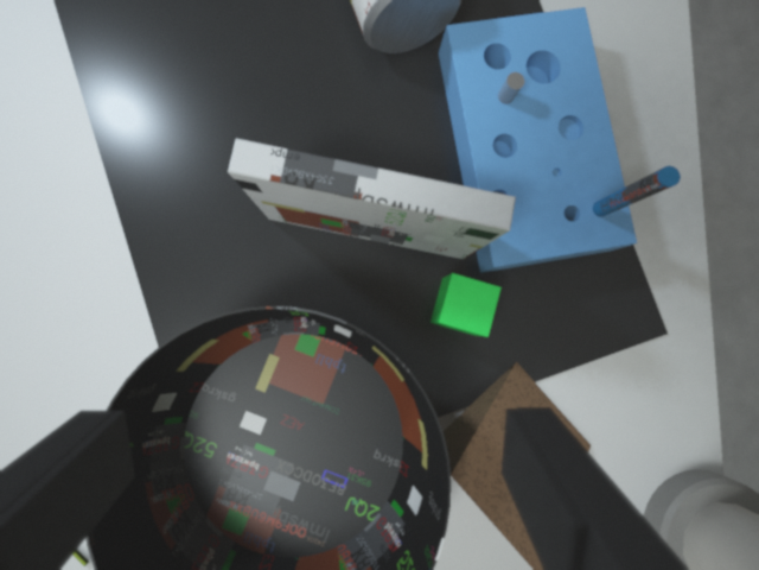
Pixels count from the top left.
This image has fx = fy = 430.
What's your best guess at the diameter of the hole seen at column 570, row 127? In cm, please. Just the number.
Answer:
1.8
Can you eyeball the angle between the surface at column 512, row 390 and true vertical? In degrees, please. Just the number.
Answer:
52
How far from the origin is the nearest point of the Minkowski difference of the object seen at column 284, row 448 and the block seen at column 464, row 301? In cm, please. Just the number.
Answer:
4.1
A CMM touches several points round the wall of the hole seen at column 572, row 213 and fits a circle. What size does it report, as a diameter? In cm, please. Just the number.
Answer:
1.2
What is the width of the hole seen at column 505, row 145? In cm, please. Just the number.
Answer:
1.7
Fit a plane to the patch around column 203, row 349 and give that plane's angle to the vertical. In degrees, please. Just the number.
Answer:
13
